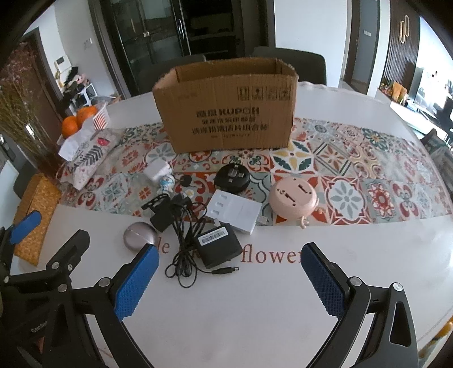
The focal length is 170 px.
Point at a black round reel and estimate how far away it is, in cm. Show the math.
Location: (232, 177)
Edge pixels: (216, 173), (249, 182)
Size in the image = √((249 − 216)² + (182 − 173)²) = 34 px
Real size ≈ 5.5 cm
Distance = focal length × real size / size in the image = 170 × 5.5 / 34 = 27.5 cm
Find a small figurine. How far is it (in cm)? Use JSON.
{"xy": [166, 184], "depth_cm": 28.3}
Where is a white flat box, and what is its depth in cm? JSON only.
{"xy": [236, 211], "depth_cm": 24.9}
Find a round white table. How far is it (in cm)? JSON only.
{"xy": [255, 311], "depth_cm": 18.5}
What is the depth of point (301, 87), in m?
0.511
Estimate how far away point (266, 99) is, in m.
0.233
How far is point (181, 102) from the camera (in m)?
0.240
